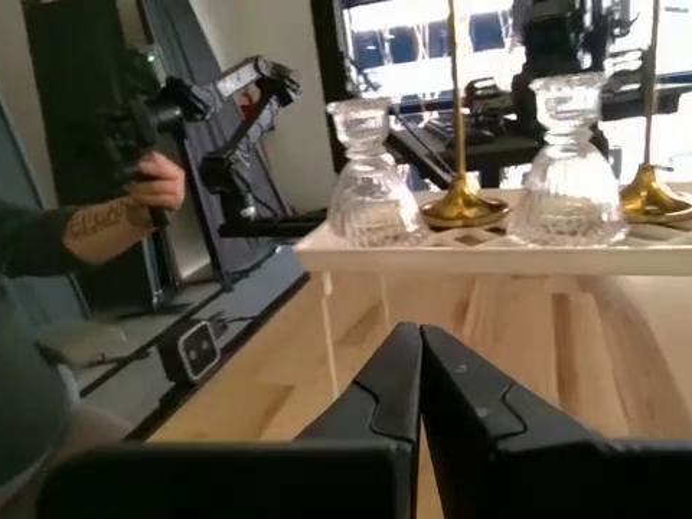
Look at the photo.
How far away does point (601,270) sit from the point where this was shot?
a. 11 cm
b. 23 cm

b

How far does the camera sit from point (274,470)?
a. 3 cm
b. 2 cm

a

What distance separates point (297,166) from point (65,153)?
a. 344 cm
b. 167 cm

b

Report the point-to-point distance between point (274,470) and point (594,261).
a. 38 cm
b. 15 cm
c. 24 cm

c

What distance separates point (65,153) from the camera?
a. 361 cm
b. 173 cm
c. 521 cm
d. 250 cm

d

Distance, point (632,95) to point (139,261)?
a. 909 cm
b. 1664 cm
c. 496 cm
d. 271 cm

d

